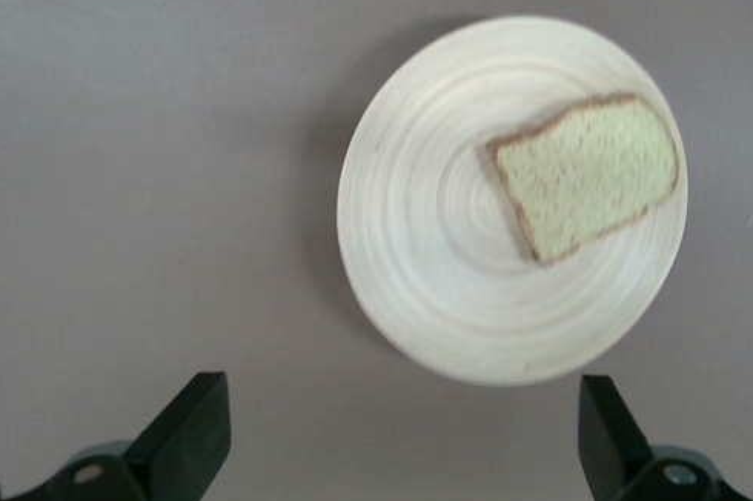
What is the bread at (584, 174)'s position relative to the fingertips, in the tool frame?
A. right 129 mm, down 41 mm, forward 339 mm B. right 129 mm, up 41 mm, forward 339 mm C. left 129 mm, up 41 mm, forward 339 mm D. left 129 mm, down 41 mm, forward 339 mm
B.

how far is the hand from the plate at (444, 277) at the finger tips
A. 174 mm B. 1317 mm C. 342 mm D. 671 mm
C.

